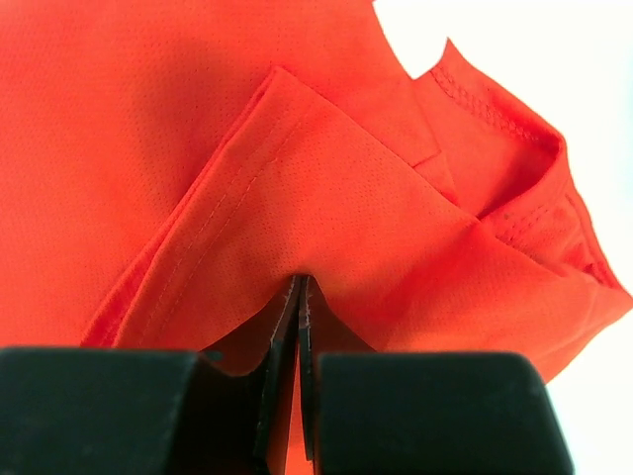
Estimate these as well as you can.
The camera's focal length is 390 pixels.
camera range to point x=267, y=21	11.8 centimeters
point x=251, y=245 range from camera	13.8 centimeters
point x=316, y=270 depth from viewpoint	14.2 centimeters
estimated 3D distance, point x=321, y=272 to point x=135, y=213	6.8 centimeters
Euclidean point x=70, y=101–point x=251, y=245	7.2 centimeters
point x=256, y=334 z distance from camera	9.0 centimeters
point x=316, y=270 distance from point x=267, y=21	8.3 centimeters
depth of point x=135, y=213	13.0 centimeters
